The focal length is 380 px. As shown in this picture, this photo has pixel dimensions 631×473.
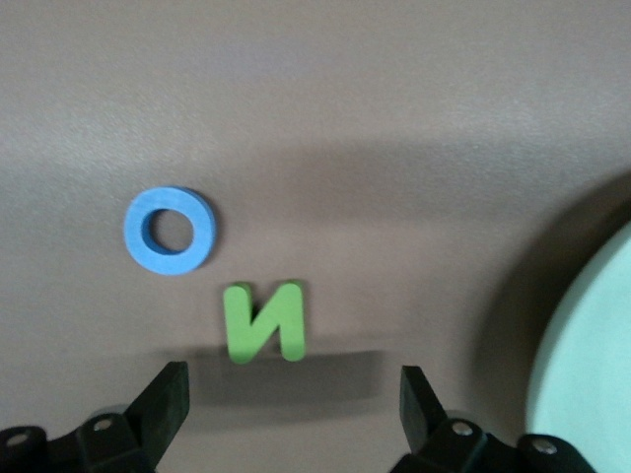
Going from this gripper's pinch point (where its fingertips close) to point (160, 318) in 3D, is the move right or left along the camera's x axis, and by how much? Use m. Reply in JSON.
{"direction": "left", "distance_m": 0.053}

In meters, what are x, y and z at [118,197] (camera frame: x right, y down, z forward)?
(-0.075, -0.016, 0.143)

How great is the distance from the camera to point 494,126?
14.5 cm

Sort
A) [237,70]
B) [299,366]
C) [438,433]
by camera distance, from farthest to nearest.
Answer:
[299,366] → [237,70] → [438,433]

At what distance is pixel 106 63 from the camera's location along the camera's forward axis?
0.134 m

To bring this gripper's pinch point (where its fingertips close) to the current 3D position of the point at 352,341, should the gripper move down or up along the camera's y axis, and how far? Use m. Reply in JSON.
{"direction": "up", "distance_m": 0.021}

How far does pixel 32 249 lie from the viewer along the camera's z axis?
0.474 ft

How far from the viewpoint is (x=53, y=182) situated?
14.0 centimetres

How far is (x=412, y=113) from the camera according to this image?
142 millimetres

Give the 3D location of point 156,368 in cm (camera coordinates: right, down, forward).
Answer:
(-6.6, 5.2, 15.5)

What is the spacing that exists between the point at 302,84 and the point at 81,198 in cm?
9.3

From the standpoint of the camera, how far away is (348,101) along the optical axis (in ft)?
0.461

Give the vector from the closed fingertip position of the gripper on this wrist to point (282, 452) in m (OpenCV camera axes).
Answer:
(-0.005, 0.030, 0.001)

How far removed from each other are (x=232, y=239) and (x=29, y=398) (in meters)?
0.107

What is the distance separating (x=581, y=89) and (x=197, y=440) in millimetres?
209

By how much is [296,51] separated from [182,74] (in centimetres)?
4.1

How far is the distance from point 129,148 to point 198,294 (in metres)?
0.060

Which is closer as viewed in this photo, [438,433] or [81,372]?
[438,433]

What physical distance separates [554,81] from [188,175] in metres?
0.142

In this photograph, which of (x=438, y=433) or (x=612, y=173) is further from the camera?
(x=612, y=173)

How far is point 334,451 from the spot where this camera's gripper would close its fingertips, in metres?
0.035

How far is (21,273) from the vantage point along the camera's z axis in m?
0.146

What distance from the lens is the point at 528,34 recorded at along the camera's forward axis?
0.139 m

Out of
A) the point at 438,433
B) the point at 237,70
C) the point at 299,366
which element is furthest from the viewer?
the point at 299,366

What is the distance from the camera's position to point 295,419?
6.41 inches

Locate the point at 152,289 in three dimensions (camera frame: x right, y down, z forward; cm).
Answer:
(-6.5, 1.9, 15.0)
